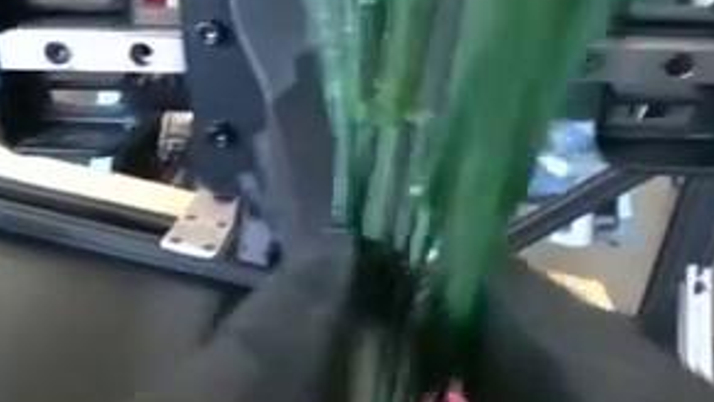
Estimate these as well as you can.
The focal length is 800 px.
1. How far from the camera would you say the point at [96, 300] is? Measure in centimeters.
approximately 64.6 cm
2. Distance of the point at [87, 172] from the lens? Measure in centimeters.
approximately 88.1 cm
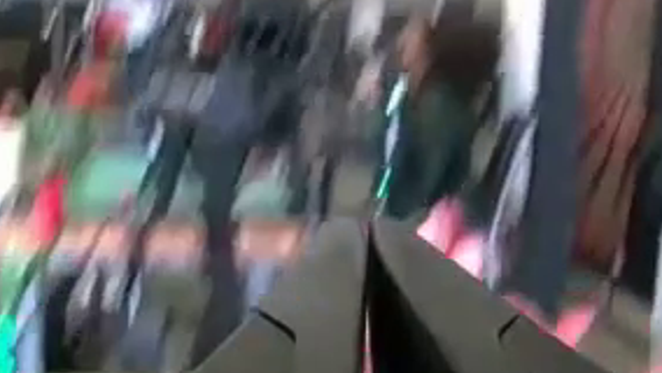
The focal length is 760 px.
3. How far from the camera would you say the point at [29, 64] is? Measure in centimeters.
approximately 484.5 cm
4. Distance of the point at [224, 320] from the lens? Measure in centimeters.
approximately 88.3 cm
